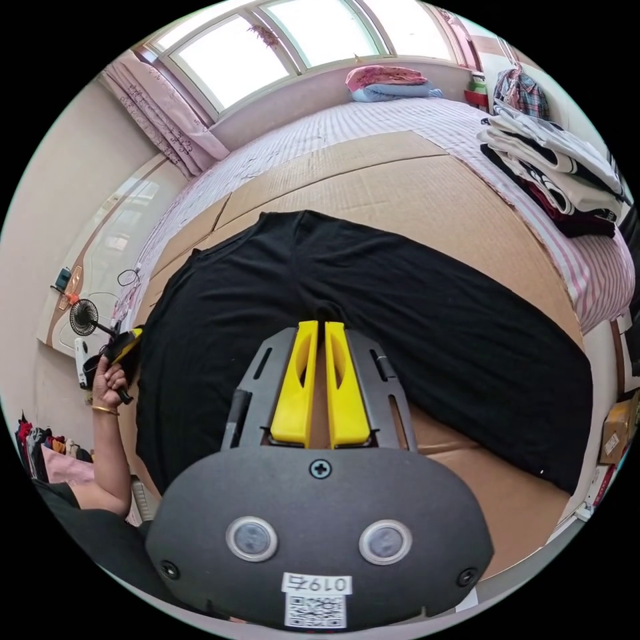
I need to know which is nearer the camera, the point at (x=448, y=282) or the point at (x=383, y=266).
the point at (x=448, y=282)

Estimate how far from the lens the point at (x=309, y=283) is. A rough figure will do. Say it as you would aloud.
twenty-two centimetres

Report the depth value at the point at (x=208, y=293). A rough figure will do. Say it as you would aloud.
thirty centimetres

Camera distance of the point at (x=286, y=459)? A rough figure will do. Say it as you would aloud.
four centimetres

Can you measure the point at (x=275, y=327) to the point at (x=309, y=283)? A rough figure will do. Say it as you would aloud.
seven centimetres

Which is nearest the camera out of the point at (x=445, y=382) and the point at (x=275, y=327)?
the point at (x=445, y=382)

